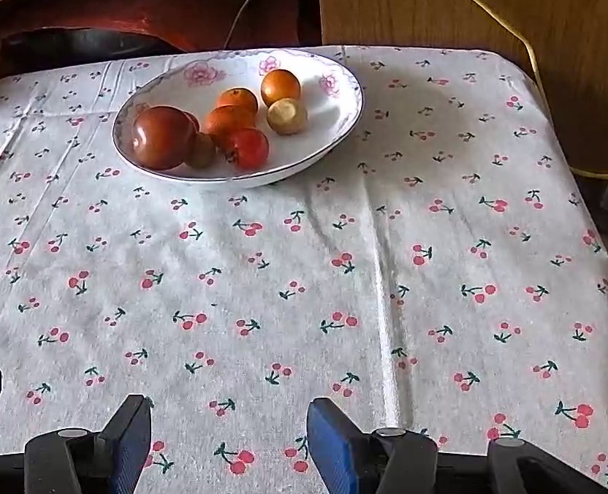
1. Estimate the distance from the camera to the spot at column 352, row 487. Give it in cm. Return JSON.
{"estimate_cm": 9.3}
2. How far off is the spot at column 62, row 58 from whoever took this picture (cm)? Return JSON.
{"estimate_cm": 54.7}
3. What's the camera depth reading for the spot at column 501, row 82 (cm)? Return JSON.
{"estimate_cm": 43.1}
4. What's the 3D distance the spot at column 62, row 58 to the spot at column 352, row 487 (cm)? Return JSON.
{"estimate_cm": 59.4}
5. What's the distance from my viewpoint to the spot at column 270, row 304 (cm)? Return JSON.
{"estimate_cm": 29.4}
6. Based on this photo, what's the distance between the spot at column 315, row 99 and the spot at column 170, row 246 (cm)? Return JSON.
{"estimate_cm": 17.2}
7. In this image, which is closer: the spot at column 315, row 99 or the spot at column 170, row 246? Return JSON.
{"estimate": "spot at column 170, row 246"}
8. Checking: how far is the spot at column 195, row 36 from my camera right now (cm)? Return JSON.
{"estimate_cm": 52.0}
